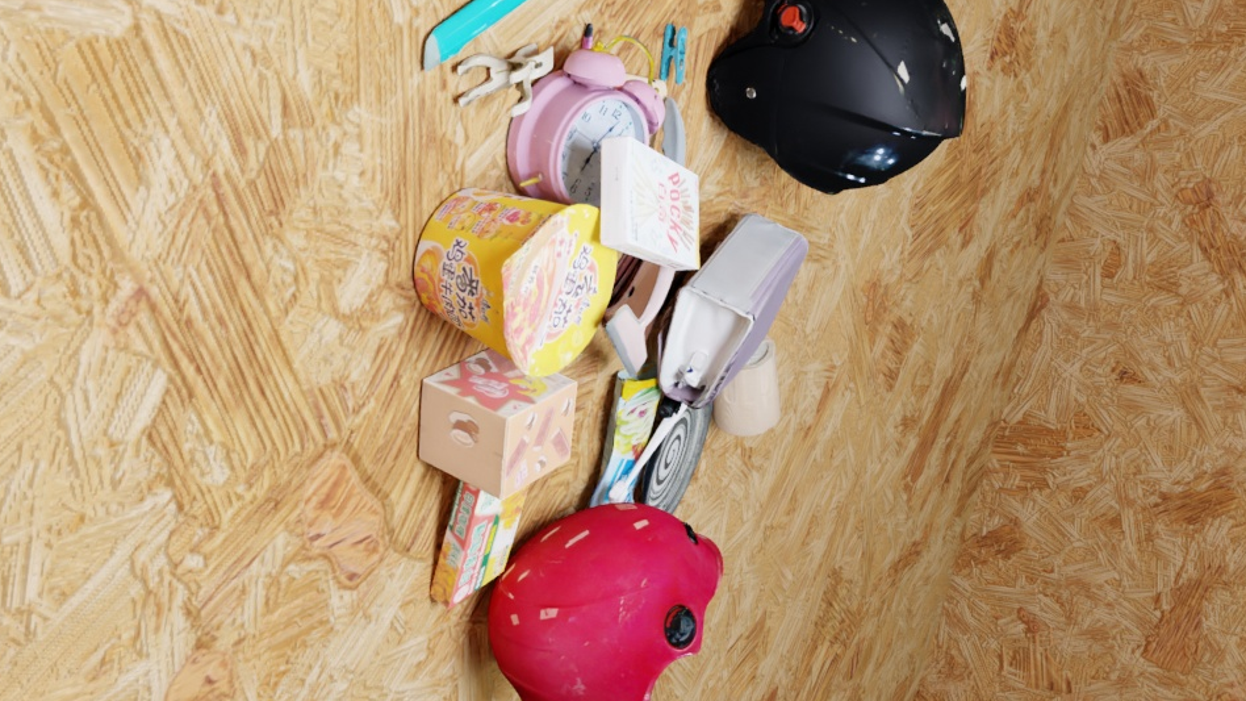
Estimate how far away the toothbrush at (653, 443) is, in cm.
127.4
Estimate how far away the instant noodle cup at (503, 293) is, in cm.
94.3
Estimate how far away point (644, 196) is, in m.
0.97
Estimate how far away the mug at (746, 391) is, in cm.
144.8
